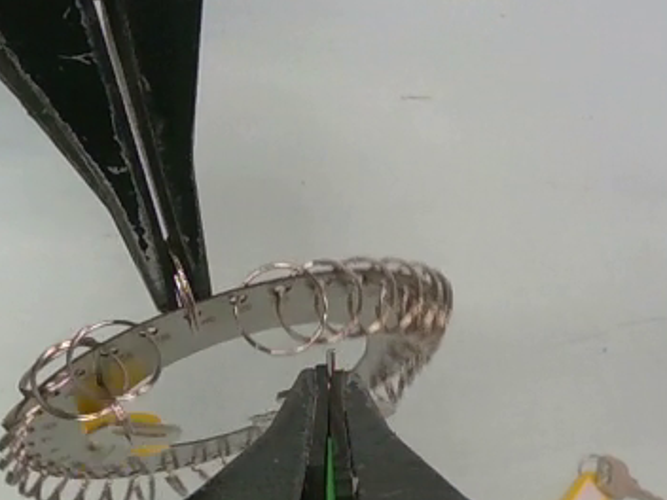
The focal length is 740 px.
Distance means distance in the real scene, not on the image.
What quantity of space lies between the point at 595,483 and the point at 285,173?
0.269m

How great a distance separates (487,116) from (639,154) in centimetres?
12.8

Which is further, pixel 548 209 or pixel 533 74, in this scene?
pixel 533 74

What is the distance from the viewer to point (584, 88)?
60.5cm

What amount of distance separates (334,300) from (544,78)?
46.7cm

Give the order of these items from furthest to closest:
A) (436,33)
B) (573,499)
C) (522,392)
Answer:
(436,33), (522,392), (573,499)

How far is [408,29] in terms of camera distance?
1.924ft

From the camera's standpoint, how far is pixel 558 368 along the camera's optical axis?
0.461 metres

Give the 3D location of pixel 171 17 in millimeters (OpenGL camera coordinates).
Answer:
(-30, 43, -140)

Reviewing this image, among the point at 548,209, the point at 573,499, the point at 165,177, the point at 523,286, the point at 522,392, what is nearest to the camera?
the point at 165,177

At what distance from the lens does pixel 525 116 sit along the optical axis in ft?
1.871

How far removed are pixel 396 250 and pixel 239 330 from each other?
29.8 cm

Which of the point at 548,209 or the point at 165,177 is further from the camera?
the point at 548,209

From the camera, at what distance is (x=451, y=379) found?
43.8cm

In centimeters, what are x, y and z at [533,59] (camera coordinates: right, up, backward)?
(16.1, 15.2, -60.6)

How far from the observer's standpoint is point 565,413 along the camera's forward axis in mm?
445

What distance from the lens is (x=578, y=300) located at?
0.493 metres

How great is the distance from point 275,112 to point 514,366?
0.754 feet

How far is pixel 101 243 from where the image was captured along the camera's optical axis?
0.427m

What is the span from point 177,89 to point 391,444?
0.084 meters

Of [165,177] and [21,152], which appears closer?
[165,177]

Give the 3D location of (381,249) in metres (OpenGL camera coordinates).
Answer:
(0.031, 0.000, -0.473)

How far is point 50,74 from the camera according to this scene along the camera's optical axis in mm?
138
